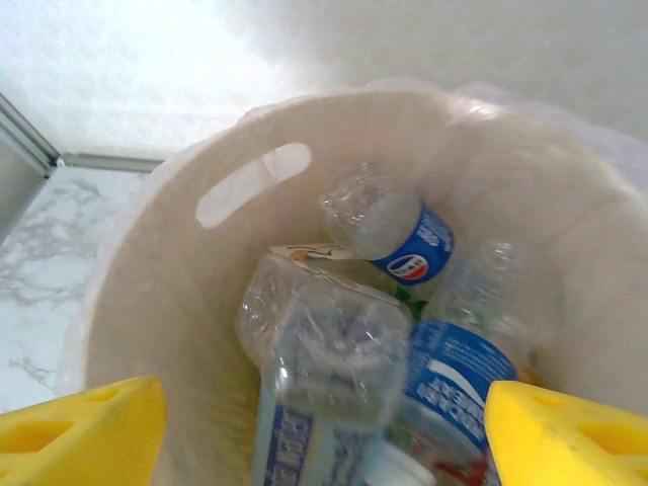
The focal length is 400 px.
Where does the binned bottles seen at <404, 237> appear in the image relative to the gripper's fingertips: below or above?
above
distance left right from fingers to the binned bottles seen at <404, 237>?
right: 0.050 m
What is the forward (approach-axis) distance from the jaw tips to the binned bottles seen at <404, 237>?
0.167 m
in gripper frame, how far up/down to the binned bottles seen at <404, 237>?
down: 0.030 m
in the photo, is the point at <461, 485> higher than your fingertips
no
